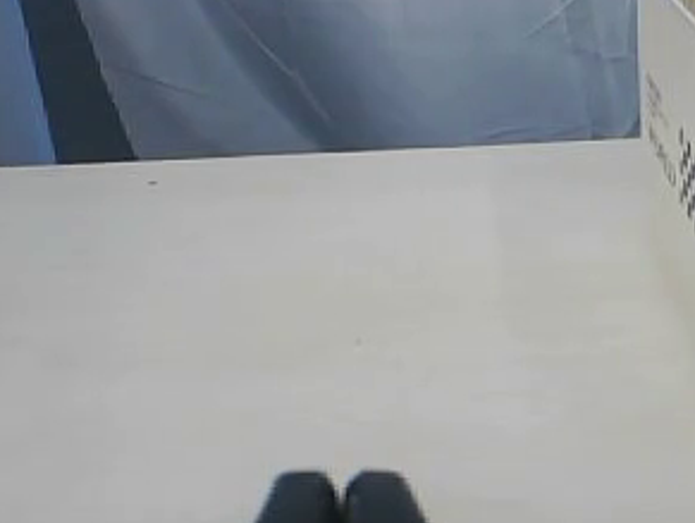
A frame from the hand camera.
> Give the depth of pixel column 156, row 106 relative to the camera. (in centimetres) Return JSON.
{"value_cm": 100.3}
> Does pixel column 80, row 309 sit beyond the 80 cm mark from the camera? Return JSON.
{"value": false}
> How far is pixel column 127, row 32 from pixel column 476, row 442? (in centimetres) Return JSON.
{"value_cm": 62.5}
> please estimate depth for pixel column 476, row 442
(in centimetres) Return JSON.
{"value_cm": 44.9}
> How much distance separates the camera from pixel column 127, row 32? (in centimetres) Return JSON.
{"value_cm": 96.8}
> depth check: pixel column 96, row 120 beyond pixel column 540, row 428? Return JSON.
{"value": true}
> For this image, determine the depth of pixel column 691, row 483. (in centimetres) Return JSON.
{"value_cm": 41.9}
